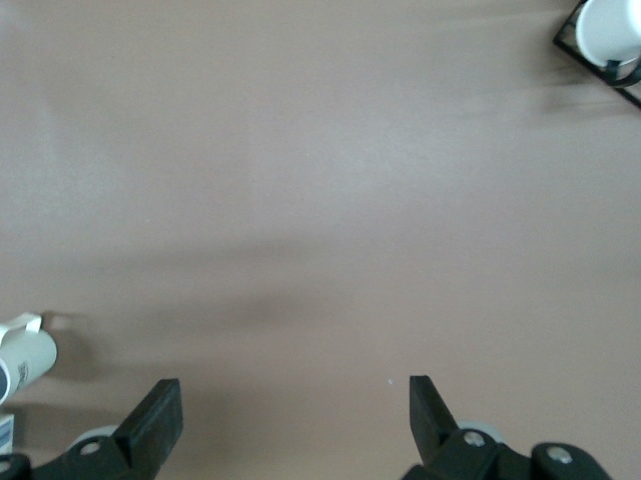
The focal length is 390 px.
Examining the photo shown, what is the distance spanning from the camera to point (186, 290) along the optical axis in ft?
1.888

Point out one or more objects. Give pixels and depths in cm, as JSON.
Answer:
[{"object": "white cup", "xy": [610, 28], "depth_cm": 43.1}]

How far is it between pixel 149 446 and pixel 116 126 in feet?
1.766

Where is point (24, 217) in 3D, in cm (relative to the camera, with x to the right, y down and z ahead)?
(-43.7, -3.5, 56.1)

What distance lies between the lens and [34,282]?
1.879 ft

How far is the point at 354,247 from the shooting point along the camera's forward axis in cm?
56.8

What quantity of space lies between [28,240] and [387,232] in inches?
20.76

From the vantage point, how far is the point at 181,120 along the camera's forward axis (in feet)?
1.789

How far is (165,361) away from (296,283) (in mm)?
236

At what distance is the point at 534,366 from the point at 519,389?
43 millimetres

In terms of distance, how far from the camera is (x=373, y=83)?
1.770 feet

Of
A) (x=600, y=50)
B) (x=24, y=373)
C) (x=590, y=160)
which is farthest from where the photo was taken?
(x=590, y=160)

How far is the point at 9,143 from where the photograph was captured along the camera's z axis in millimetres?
548

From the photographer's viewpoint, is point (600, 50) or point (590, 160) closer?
point (600, 50)

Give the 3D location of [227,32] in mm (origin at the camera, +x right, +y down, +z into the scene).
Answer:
(-131, -289, 531)

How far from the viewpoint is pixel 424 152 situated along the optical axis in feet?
1.809

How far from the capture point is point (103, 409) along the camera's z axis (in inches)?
23.53

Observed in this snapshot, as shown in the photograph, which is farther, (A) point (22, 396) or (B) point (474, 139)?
(A) point (22, 396)
